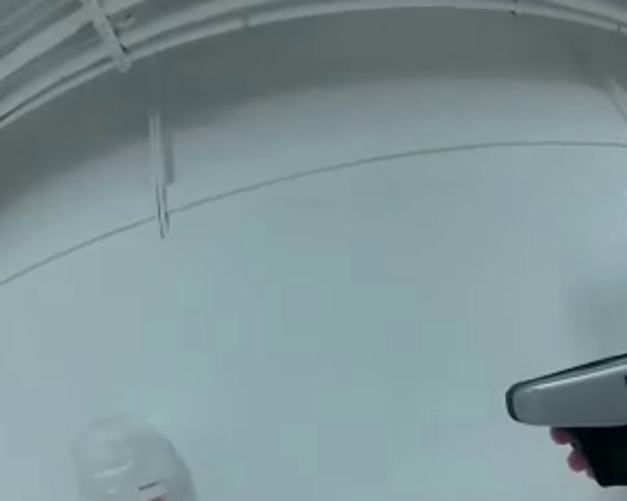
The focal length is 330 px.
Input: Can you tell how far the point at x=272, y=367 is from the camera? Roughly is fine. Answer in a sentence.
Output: The point at x=272, y=367 lies at roughly 97 centimetres from the camera.
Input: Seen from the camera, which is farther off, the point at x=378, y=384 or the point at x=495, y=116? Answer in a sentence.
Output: Between the point at x=378, y=384 and the point at x=495, y=116, the greater distance from the camera belongs to the point at x=495, y=116.
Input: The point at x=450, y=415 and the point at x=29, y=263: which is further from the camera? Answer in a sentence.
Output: Seen from the camera, of the point at x=450, y=415 and the point at x=29, y=263 the further one is the point at x=29, y=263.
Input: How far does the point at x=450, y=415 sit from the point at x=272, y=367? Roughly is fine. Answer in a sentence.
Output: A straight line from the point at x=272, y=367 to the point at x=450, y=415 would be 58 centimetres long.
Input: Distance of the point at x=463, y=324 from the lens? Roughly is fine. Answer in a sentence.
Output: The point at x=463, y=324 has a depth from the camera of 101 centimetres.
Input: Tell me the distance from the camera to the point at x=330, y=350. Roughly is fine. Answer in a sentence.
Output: Seen from the camera, the point at x=330, y=350 lies at a depth of 99 centimetres.
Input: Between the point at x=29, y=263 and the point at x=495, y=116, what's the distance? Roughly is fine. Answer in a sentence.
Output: The estimated distance from the point at x=495, y=116 to the point at x=29, y=263 is 221 centimetres.
